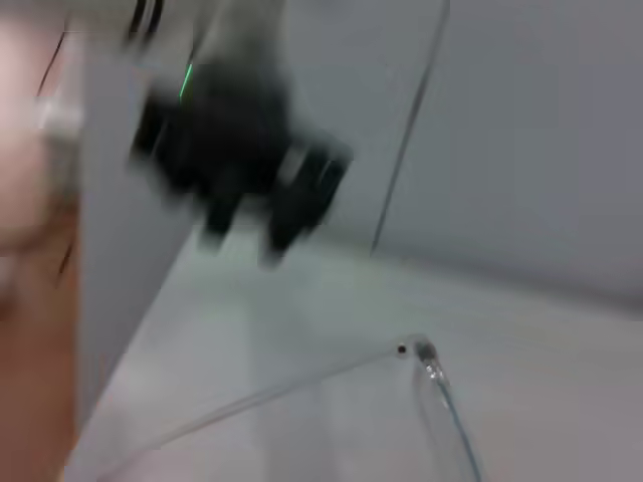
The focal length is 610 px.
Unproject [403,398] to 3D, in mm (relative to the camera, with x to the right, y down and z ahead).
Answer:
(62, 129, 507)

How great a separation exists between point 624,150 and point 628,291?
0.173 meters

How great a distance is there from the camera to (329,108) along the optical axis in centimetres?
76.7

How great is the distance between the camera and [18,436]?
42.75 inches

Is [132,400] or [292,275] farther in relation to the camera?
[292,275]

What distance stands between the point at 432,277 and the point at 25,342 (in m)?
0.965

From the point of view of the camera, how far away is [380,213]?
80.0 centimetres

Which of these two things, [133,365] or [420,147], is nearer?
[133,365]

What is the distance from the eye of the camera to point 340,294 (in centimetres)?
59.2

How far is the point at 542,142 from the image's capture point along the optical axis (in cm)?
76.0

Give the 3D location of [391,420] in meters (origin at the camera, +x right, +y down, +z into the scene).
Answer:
(0.050, 0.141, 0.485)

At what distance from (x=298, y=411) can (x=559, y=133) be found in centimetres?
49.2

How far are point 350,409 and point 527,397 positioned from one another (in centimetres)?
17.0

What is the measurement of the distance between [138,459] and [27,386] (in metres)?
0.904

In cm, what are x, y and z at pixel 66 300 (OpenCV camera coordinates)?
(-58.9, 12.9, 138.1)

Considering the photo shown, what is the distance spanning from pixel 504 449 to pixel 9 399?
3.273 feet

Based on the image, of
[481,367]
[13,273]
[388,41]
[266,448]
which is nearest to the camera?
[266,448]

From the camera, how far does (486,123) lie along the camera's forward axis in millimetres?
754

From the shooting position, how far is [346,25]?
2.321ft

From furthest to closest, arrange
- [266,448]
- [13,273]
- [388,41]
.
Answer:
[13,273] → [388,41] → [266,448]

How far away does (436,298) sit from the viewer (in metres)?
0.628

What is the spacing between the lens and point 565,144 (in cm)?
75.7

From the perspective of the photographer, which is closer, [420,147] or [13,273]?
[420,147]
